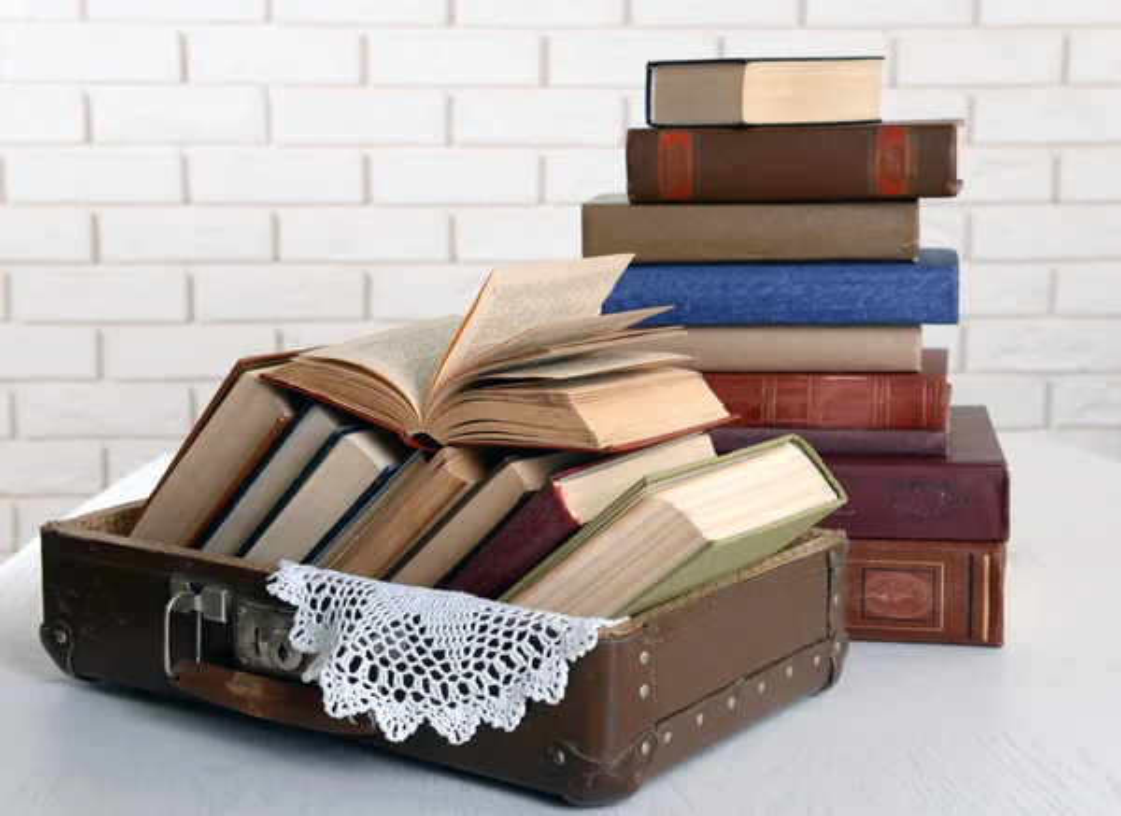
The estimate for the length of the tan book cover at column 752, row 230 is 0.22 m.
Looking through the camera, the blue hardcover book at column 794, row 294 is about 1.60 m away.
The longest side of the blue hardcover book at column 794, row 294 is approximately 0.22 m.
